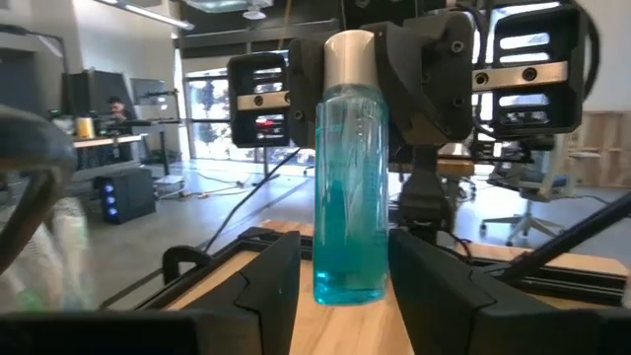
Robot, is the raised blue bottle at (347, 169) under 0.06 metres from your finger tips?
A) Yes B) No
A
